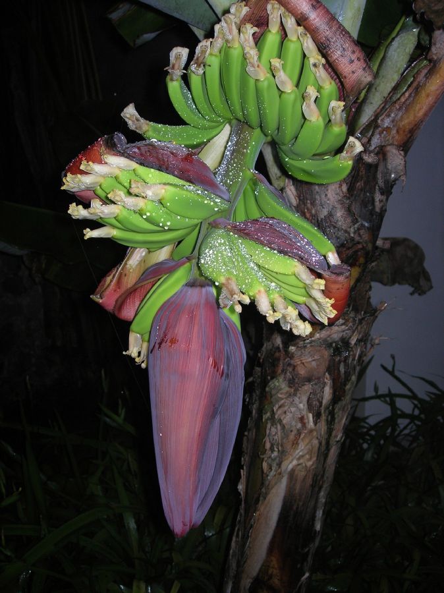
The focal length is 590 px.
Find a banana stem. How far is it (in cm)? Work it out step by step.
Pixel: (234, 171)
Endpoints: (192, 275), (251, 128)
Span in pixels = √((251 − 192)² + (275 − 128)²) = 158 px
Physical span ≈ 17.8 cm
Depth = focal length × physical span / span in pixels = 590 × 17.8 / 158 = 66.5 cm
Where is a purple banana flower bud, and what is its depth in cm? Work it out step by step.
Pixel: (194, 400)
Endpoints: (182, 535), (197, 280)
Span in pixels = √((197 − 182)² + (535 − 280)²) = 255 px
Physical span ≈ 24.8 cm
Depth = focal length × physical span / span in pixels = 590 × 24.8 / 255 = 57.4 cm
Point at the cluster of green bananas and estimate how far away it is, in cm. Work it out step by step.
Pixel: (141, 204)
Endpoints: (64, 186), (226, 212)
Span in pixels = √((226 − 64)² + (212 − 186)²) = 164 px
Physical span ≈ 15.8 cm
Depth = focal length × physical span / span in pixels = 590 × 15.8 / 164 = 56.8 cm
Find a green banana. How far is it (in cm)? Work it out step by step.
Pixel: (138, 236)
Endpoints: (85, 234), (188, 234)
Span in pixels = 188 − 85 = 103 px
Physical span ≈ 10.8 cm
Depth = focal length × physical span / span in pixels = 590 × 10.8 / 103 = 61.9 cm
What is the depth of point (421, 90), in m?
0.680
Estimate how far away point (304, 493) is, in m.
0.769
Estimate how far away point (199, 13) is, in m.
0.716
